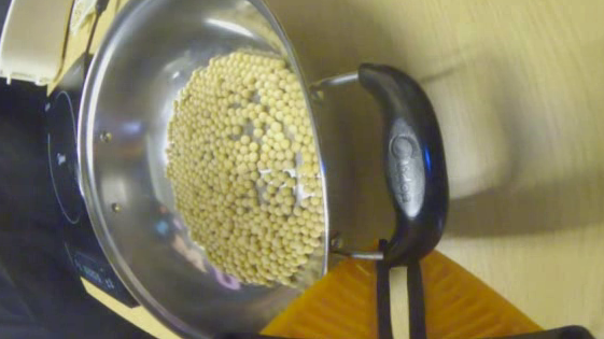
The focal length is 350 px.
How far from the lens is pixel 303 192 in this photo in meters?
0.216

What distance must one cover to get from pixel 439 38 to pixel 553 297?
17.7 centimetres

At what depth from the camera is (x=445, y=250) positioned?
0.174m

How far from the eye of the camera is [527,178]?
14.3 cm

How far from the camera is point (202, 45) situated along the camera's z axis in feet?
0.788

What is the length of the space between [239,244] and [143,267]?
97mm

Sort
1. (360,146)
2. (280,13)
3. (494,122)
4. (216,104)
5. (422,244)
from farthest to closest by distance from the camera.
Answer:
(216,104)
(280,13)
(360,146)
(494,122)
(422,244)

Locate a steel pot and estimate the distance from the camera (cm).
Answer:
(132, 142), 29.0 cm

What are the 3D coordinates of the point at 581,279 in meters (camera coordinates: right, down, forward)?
(0.138, 0.077, 0.130)

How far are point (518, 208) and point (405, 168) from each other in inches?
3.66

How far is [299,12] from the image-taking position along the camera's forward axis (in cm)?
20.9

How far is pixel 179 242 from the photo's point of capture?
29.3 centimetres

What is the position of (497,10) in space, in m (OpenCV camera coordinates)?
(0.098, -0.091, 0.137)

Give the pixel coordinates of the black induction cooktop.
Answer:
(62, 177)

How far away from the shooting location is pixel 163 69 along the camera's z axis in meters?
0.261

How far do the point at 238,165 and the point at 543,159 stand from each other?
0.637 ft

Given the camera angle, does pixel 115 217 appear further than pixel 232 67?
Yes

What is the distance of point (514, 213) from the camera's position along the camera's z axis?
0.149 m

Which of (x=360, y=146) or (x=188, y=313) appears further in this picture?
(x=188, y=313)
